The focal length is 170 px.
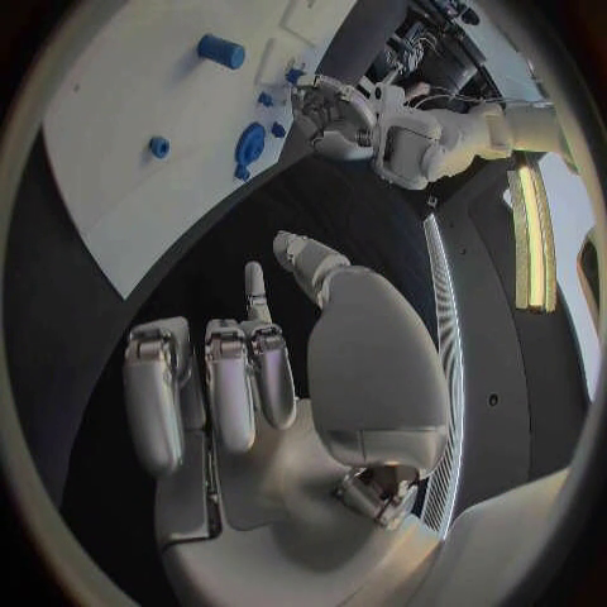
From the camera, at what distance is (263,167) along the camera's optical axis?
0.323 metres

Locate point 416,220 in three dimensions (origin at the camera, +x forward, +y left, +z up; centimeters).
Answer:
(201.5, -171.0, 96.9)

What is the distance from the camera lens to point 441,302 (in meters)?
1.355

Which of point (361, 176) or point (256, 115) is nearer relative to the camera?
point (256, 115)

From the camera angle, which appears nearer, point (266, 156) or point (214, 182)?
point (214, 182)

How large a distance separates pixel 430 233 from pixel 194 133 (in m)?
2.778

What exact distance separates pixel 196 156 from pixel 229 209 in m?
0.193

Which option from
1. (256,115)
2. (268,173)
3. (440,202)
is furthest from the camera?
(440,202)

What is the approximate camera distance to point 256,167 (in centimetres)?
29.2

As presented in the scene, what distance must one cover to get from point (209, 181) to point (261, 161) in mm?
145

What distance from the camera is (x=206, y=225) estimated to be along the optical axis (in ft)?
0.918

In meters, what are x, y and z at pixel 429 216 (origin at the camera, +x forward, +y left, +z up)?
(2.099, -2.068, 1.107)

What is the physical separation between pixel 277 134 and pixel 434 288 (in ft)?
6.455

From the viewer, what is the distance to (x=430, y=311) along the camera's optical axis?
1.366 meters

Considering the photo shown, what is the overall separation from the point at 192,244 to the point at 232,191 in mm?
106

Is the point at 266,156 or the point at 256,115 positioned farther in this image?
the point at 266,156

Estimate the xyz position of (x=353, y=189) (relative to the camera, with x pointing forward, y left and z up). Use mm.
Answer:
(1346, -485, 822)

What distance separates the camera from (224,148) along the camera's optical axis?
17.6cm

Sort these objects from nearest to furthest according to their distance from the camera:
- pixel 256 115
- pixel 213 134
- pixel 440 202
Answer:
pixel 213 134, pixel 256 115, pixel 440 202

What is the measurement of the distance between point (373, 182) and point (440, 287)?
119.2 cm

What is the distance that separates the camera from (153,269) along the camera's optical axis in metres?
0.190

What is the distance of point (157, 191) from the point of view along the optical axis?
118mm

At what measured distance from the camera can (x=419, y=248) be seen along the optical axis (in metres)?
1.684
